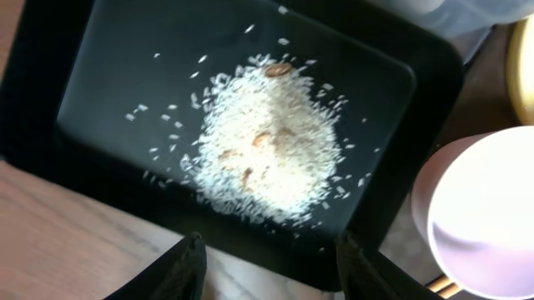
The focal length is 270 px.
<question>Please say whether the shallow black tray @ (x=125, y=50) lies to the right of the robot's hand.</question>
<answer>No</answer>
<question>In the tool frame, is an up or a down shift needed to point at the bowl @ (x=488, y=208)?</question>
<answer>Down</answer>
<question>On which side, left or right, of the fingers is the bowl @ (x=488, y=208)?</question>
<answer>Right</answer>
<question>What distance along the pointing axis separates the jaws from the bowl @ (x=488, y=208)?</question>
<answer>Approx. 11.0 cm</answer>
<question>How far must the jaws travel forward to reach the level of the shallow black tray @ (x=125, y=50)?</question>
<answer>Approx. 14.5 cm</answer>
